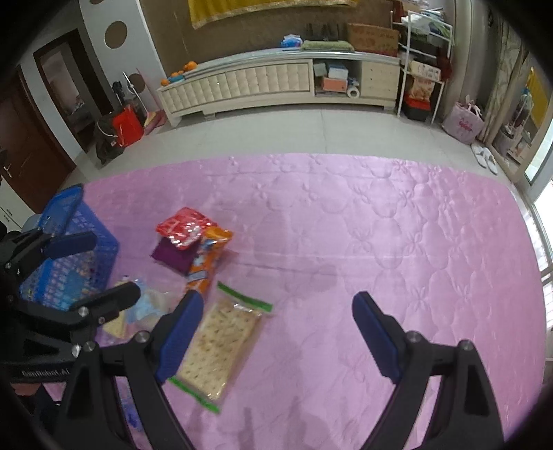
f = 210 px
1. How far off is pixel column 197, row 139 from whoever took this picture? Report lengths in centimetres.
About 116.4 centimetres.
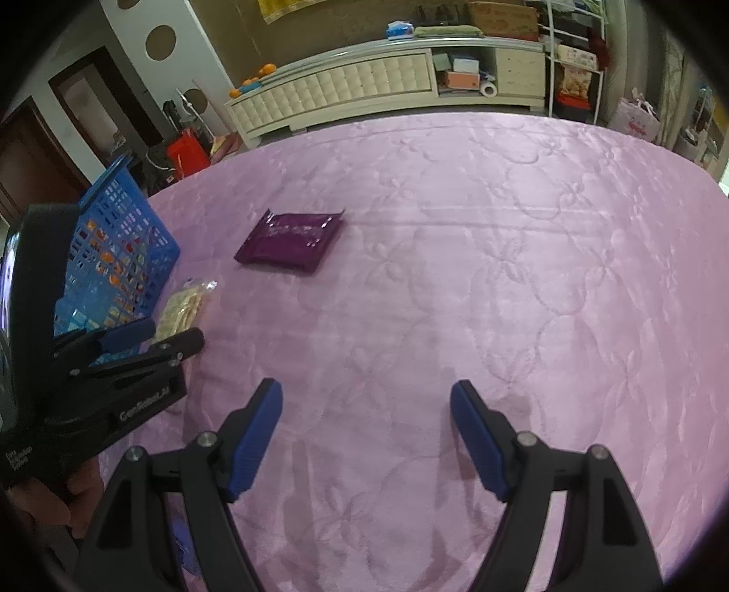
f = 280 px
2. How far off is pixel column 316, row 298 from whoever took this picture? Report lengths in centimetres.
About 17.7 centimetres.
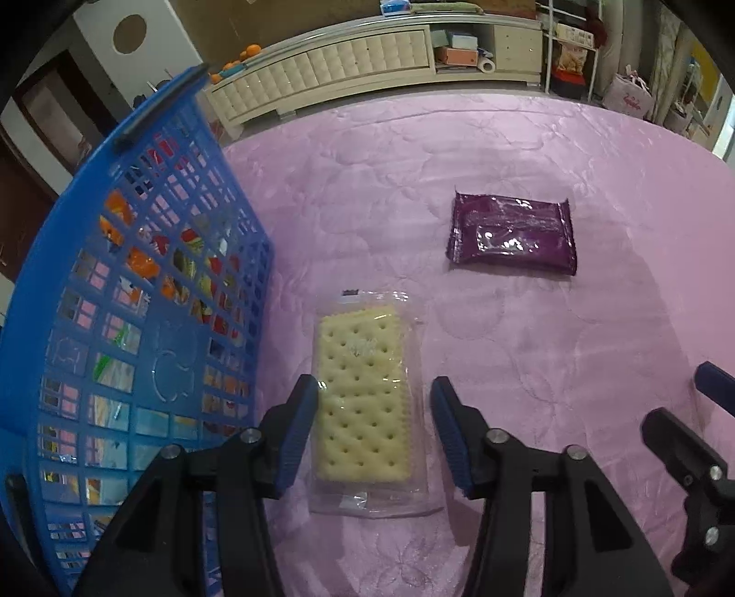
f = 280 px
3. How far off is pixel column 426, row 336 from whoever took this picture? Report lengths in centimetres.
About 12.3 centimetres.
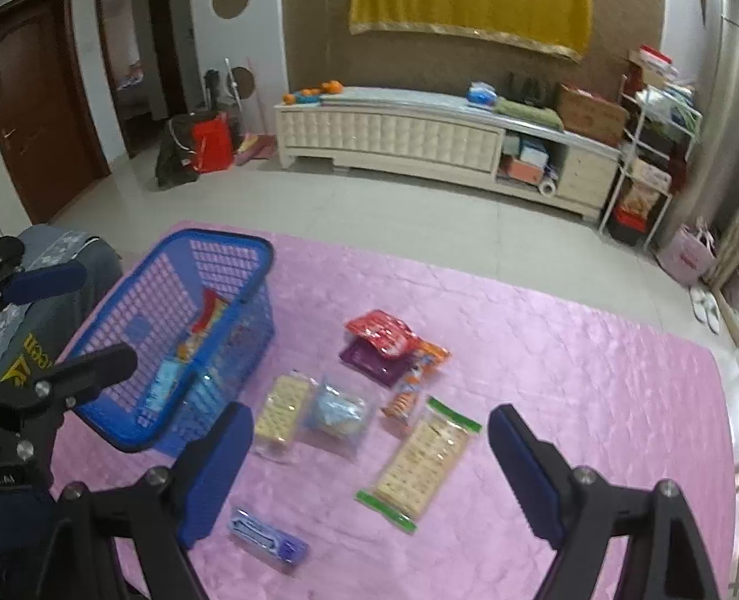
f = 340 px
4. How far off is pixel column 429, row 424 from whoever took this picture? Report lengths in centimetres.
About 30.7 centimetres.
